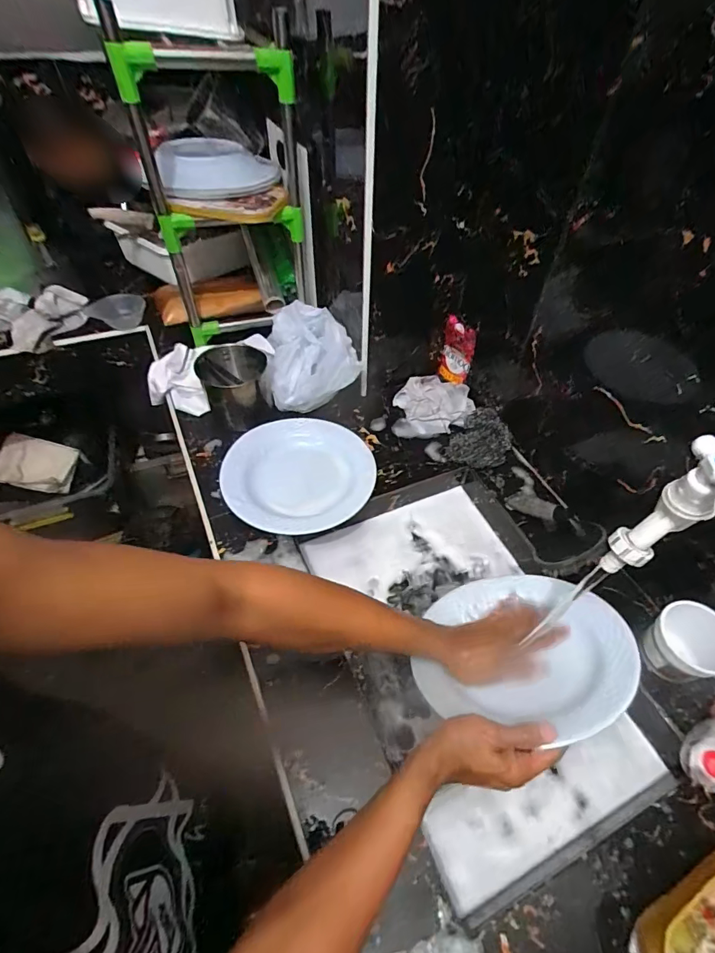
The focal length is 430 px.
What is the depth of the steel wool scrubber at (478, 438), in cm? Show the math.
Edges: (445, 448), (512, 447)
True span ≈ 12.4 cm
Span in the image = √((512 − 445)² + (448 − 447)²) = 67 px
Distance from the camera = focal length × true span ÷ span in the image = 430 × 12.4 ÷ 67 = 79.6 cm
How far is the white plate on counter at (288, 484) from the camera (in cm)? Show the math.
Edges: (218, 477), (376, 477)
True span ≈ 26.8 cm
Span in the image = 376 − 218 = 158 px
Distance from the camera = focal length × true span ÷ span in the image = 430 × 26.8 ÷ 158 = 72.9 cm
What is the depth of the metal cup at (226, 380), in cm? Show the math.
Edges: (194, 367), (266, 367)
True span ≈ 13.3 cm
Span in the image = 266 − 194 = 72 px
Distance from the camera = focal length × true span ÷ span in the image = 430 × 13.3 ÷ 72 = 79.4 cm
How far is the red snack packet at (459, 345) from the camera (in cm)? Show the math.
Edges: (459, 318), (450, 383)
True span ≈ 13.2 cm
Span in the image = √((459 − 450)² + (383 − 318)²) = 66 px
Distance from the camera = focal length × true span ÷ span in the image = 430 × 13.2 ÷ 66 = 86.0 cm
